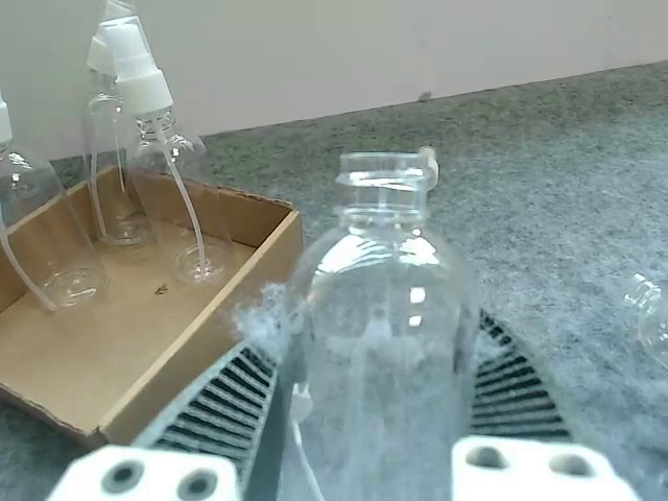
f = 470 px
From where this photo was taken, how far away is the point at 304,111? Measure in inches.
17.8 in.
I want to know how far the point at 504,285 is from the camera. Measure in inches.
11.0 in.
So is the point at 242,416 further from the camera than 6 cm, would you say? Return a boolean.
True
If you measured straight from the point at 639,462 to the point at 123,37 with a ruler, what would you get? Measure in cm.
29.0 cm.
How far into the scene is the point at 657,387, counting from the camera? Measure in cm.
22.3 cm.
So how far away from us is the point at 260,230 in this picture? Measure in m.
0.300 m.
